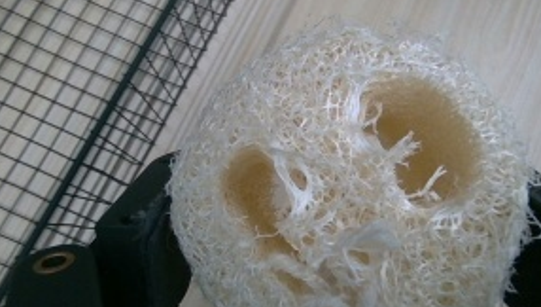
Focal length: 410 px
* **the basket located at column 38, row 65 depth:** 25.4 cm
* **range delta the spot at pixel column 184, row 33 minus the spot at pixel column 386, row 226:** 19.2 cm
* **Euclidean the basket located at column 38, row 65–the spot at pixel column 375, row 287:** 25.7 cm
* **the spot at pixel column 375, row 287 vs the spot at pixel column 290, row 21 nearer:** the spot at pixel column 375, row 287
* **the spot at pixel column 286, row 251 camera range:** 6.7 cm
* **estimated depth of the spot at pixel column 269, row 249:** 6.7 cm
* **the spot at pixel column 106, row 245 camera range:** 7.0 cm
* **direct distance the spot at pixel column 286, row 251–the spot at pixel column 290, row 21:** 22.1 cm
